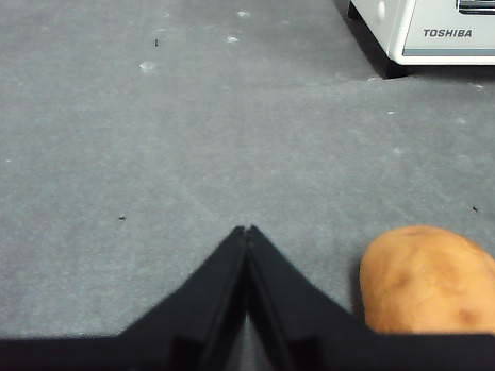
up or down, end-effector frame, gripper line to the potato, how far
Measure in cm.
Nudge it 4.4 centimeters down.

Would the gripper still be short of the potato after advancing 3.2 centimeters in the direction it points?
Yes

is the potato more right than the gripper fingers
Yes

